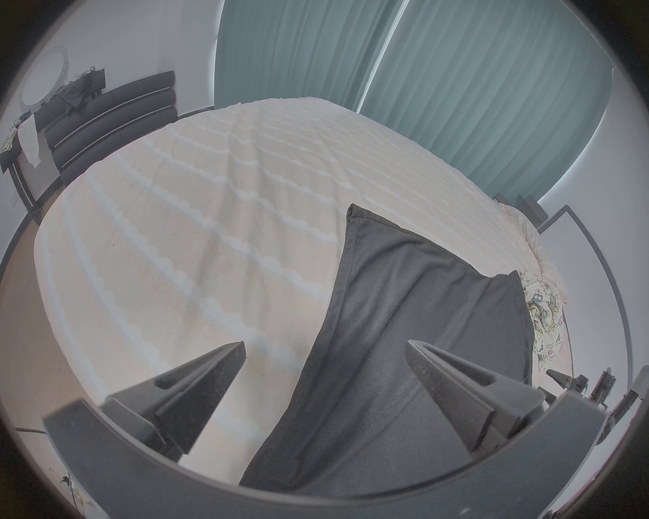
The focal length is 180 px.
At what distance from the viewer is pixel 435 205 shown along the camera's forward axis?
42.5 cm

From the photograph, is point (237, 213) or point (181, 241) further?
point (237, 213)

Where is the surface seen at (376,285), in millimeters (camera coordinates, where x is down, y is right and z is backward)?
(33, 67, -217)

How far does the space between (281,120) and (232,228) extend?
0.49 meters

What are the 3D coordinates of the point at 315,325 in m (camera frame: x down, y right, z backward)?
(0.068, -0.008, -0.173)

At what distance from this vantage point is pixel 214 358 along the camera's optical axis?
6.8 centimetres

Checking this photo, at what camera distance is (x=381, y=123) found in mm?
1131

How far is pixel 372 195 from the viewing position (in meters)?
0.34

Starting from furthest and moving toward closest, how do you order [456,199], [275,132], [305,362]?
1. [456,199]
2. [275,132]
3. [305,362]

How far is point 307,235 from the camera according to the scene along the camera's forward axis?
0.23m

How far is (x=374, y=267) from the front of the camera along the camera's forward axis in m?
0.23

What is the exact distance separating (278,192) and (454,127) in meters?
1.52

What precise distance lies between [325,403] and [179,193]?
32.8 centimetres

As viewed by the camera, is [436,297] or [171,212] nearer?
[171,212]

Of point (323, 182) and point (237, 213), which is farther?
point (323, 182)

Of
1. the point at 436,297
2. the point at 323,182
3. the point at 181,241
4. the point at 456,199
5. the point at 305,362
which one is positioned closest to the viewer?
the point at 305,362

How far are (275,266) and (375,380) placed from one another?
16.3cm

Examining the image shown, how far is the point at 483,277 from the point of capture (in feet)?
1.02

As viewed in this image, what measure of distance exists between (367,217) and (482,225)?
1.812 ft

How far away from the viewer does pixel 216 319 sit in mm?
148

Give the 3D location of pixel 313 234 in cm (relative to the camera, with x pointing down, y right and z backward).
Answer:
(-3.4, -1.4, -23.8)

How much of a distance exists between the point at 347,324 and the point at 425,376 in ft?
0.38

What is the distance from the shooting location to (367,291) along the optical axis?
0.683 feet
